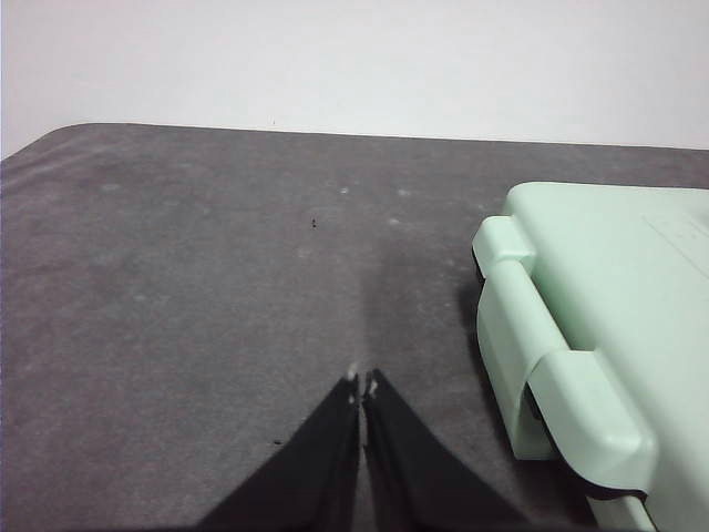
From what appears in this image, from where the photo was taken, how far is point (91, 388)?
278mm

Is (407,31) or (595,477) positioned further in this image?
(407,31)

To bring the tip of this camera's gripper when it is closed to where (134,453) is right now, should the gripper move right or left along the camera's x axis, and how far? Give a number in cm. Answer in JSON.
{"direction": "left", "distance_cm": 11.1}

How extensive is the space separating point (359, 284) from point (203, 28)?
17.12 inches

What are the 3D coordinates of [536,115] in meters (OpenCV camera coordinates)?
(0.240, -0.208, 0.697)

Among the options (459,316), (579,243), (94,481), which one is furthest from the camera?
(459,316)

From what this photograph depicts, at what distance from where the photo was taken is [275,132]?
26.92 inches

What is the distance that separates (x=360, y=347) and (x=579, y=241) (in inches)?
5.64

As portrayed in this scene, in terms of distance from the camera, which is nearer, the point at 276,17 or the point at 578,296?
the point at 578,296

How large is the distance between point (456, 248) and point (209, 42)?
426 millimetres

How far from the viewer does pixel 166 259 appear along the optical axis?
394 mm

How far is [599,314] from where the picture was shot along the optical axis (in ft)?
0.723

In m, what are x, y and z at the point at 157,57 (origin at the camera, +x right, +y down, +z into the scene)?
(-0.257, -0.263, 0.636)

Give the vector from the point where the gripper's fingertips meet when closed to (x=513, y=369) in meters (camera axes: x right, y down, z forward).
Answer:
(0.069, 0.018, 0.111)

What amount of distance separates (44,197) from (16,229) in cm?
6.3

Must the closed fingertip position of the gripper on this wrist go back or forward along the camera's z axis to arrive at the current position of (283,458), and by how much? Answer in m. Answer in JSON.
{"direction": "back", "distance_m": 0.041}

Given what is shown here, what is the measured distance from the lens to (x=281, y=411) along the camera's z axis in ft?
0.890

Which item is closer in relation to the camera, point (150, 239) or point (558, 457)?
point (558, 457)

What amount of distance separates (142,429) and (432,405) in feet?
0.501

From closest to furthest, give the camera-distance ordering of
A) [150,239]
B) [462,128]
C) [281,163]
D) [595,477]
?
[595,477] → [150,239] → [281,163] → [462,128]

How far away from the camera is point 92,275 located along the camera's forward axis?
1.217 ft

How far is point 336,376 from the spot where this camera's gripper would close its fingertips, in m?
0.177

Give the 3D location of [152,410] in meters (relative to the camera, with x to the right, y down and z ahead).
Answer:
(-0.111, 0.076, 0.267)

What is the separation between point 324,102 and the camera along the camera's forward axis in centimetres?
67.4

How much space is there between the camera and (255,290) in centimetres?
36.4

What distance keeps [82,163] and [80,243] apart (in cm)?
19.0

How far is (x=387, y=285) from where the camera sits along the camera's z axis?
381 millimetres
